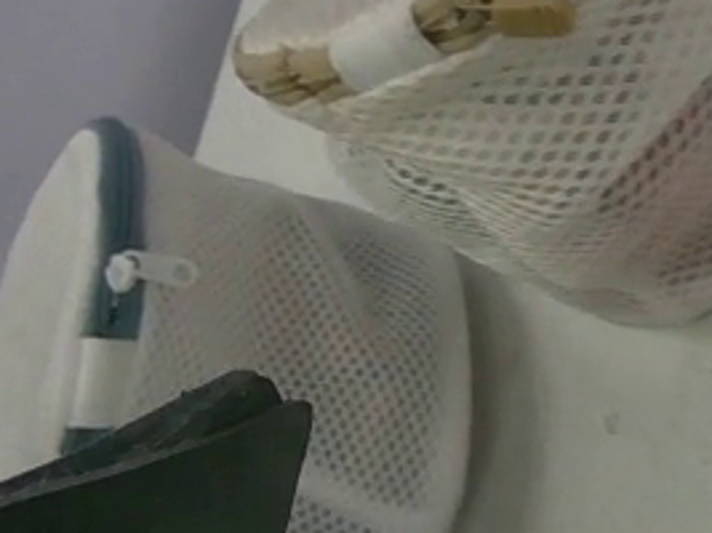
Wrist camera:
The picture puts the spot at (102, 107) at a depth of 27.2 in.
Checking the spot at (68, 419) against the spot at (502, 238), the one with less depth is the spot at (502, 238).
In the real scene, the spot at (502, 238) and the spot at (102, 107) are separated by 17.4 in, point to point.
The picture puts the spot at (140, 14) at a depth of 27.0 in.
